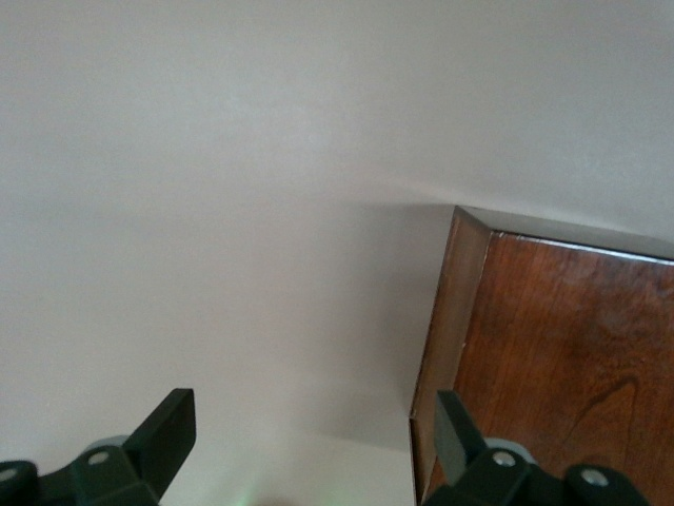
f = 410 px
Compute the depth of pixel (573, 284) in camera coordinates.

14.4 inches

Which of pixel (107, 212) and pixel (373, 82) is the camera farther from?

Pixel (107, 212)

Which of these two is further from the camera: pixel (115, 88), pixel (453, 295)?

Pixel (115, 88)

